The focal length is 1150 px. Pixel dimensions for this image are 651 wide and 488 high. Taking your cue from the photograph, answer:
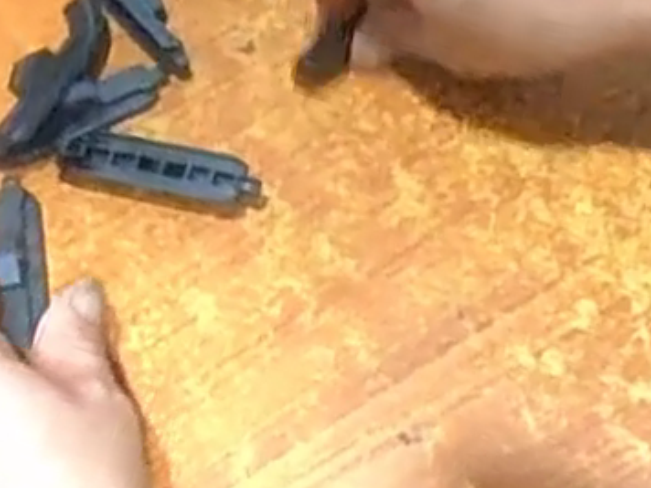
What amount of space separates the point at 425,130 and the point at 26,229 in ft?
0.481

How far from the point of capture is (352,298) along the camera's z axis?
398mm

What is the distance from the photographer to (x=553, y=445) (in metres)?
0.368

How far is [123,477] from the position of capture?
0.318m

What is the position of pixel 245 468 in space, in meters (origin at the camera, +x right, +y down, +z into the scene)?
(-0.026, 0.074, 0.378)

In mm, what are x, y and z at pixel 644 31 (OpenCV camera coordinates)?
(94, -62, 335)

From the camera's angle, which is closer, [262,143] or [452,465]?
[452,465]

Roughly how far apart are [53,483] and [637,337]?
0.195 m

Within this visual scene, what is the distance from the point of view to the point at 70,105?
1.394 ft

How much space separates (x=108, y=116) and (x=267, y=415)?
0.129 metres

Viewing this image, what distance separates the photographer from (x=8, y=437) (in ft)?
1.013

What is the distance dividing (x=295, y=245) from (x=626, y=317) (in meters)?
0.118

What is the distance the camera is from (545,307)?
390 mm

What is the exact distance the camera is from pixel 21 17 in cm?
46.2

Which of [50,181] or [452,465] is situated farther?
[50,181]

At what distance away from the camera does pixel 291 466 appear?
37.7 centimetres

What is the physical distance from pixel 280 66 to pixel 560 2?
131mm

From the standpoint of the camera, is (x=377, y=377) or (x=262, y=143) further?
(x=262, y=143)

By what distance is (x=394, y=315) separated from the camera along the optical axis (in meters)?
0.394

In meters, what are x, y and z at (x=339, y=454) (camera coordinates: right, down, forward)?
(0.005, 0.070, 0.377)

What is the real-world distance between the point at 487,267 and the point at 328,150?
7.4 cm
